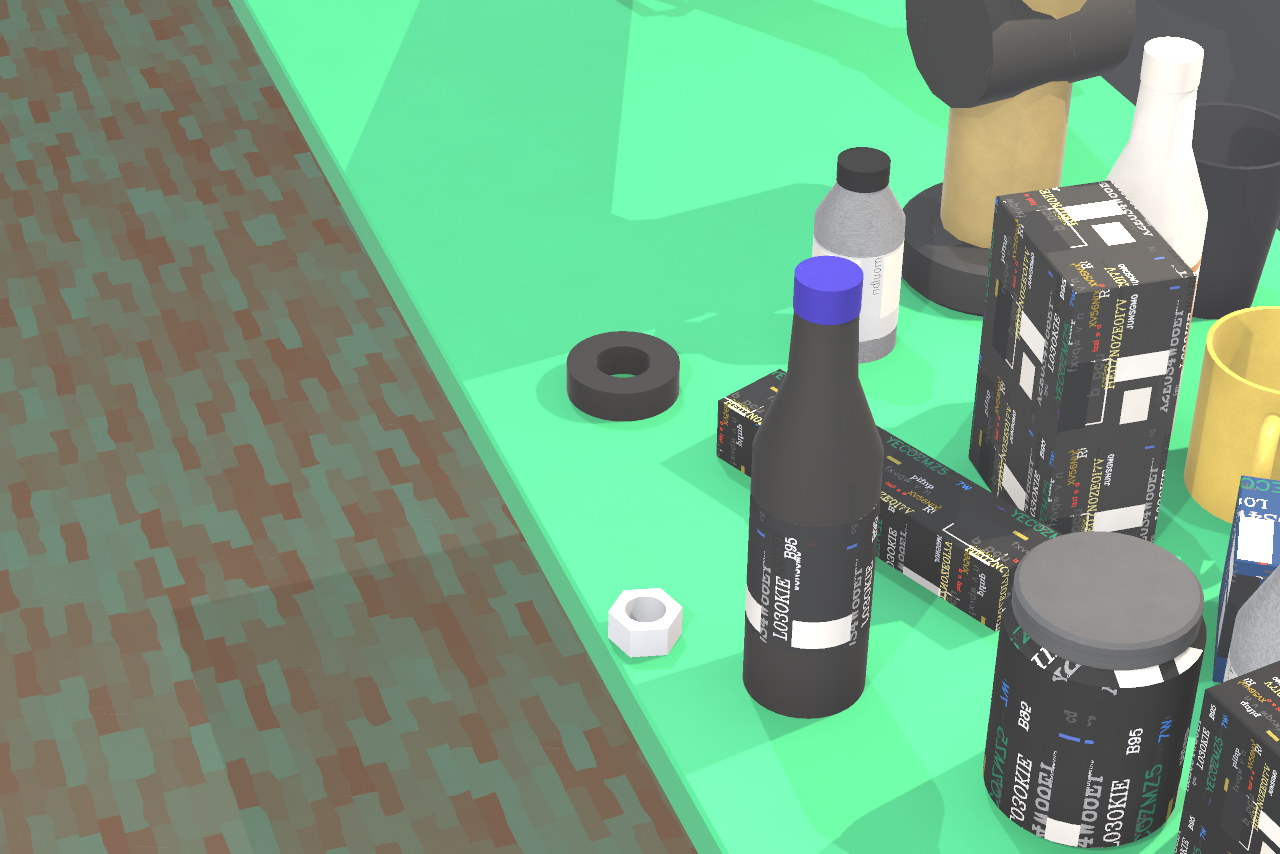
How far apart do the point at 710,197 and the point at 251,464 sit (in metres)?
1.276

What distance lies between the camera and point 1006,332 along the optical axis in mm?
1267

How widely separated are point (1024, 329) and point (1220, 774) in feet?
1.141

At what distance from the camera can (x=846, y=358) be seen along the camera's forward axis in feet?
3.526

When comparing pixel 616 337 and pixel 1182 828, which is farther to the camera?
pixel 616 337

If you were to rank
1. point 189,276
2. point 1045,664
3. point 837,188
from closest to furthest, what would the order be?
point 1045,664 < point 837,188 < point 189,276

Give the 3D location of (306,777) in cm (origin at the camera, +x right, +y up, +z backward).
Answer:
(-31.8, -33.4, -233.4)

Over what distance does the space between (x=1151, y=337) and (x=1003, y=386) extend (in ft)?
0.331

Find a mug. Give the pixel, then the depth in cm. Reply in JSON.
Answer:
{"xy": [1236, 409], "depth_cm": 126.6}

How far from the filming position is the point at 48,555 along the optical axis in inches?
102.77

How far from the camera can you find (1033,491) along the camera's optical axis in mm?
1264

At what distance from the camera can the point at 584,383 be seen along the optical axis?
4.499 feet

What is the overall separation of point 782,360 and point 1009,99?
199 mm

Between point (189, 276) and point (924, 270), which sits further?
point (189, 276)

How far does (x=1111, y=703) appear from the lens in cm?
104.5

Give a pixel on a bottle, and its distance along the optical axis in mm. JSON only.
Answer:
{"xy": [814, 510], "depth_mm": 1101}

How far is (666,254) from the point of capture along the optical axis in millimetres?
1524

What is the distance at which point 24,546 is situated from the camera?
2623 millimetres

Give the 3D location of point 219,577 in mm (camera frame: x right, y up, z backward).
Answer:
(-443, -159, -2582)
